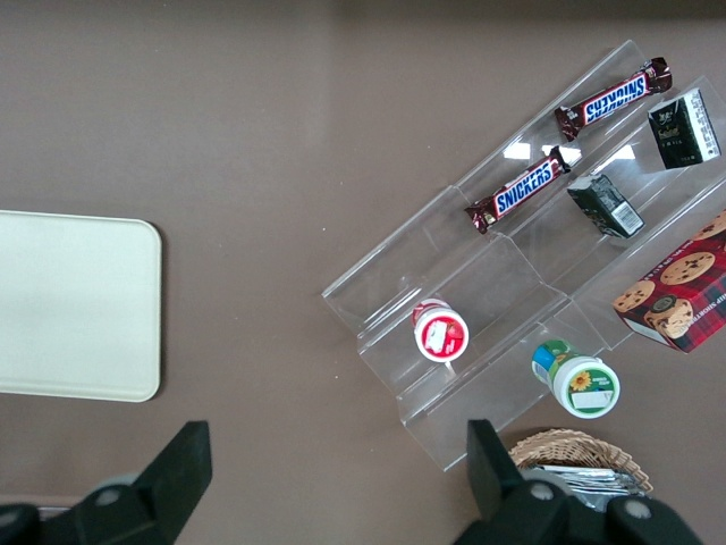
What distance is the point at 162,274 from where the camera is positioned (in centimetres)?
62.0

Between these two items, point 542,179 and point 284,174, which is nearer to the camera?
point 542,179

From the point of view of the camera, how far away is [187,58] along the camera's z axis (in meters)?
0.585

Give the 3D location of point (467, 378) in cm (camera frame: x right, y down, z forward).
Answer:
(11.6, 12.9, 53.2)

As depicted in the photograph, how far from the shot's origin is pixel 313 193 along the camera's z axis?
0.599m

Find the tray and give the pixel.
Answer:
(74,305)

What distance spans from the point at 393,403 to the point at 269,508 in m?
0.244

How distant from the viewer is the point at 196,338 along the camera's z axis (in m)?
0.630

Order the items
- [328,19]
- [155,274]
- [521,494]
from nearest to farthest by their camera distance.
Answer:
[521,494] → [328,19] → [155,274]

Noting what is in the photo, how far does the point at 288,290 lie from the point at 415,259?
178 mm

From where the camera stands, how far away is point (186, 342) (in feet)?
2.074

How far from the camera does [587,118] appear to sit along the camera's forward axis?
52.7 cm

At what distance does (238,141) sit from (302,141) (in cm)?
8.4

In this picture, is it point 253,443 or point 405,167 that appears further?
point 253,443

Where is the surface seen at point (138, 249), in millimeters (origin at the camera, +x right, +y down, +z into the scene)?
(-314, -27, 614)

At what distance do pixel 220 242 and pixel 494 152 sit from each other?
38.2cm

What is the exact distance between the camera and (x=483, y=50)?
0.570m

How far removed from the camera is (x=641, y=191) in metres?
0.579
